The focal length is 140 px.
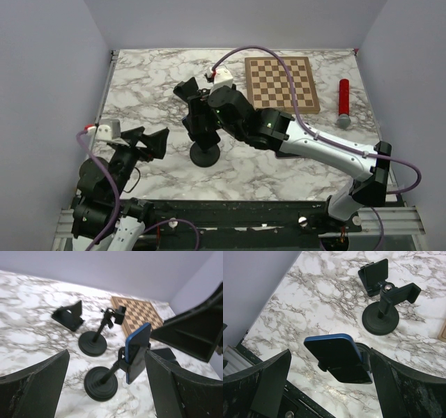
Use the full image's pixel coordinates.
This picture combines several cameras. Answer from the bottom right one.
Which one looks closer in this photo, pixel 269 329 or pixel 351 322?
pixel 351 322

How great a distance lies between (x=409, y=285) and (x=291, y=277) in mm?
472

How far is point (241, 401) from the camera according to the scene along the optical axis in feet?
0.238

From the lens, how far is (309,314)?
503 millimetres

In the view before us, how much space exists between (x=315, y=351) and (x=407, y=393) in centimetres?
14.2

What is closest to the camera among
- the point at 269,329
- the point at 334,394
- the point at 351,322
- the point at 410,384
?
the point at 410,384

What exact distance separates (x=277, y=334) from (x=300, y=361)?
0.145 meters

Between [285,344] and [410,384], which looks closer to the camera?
[410,384]

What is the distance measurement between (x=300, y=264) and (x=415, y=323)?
49.6cm

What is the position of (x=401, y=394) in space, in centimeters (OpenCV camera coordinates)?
(3.8, 3.4, 7.7)

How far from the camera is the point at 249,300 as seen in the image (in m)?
0.538

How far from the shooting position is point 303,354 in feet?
1.546

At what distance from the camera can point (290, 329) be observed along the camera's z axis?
50.6cm

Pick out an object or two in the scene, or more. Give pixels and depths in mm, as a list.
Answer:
- black wedge-shaped holder (375, 272): 393 mm
- blue-edged phone (339, 355): 196 mm

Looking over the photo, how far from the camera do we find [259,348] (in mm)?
517

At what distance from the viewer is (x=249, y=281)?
507 mm

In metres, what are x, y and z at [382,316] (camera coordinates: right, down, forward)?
(0.138, -0.057, 0.403)

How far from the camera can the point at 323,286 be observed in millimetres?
518
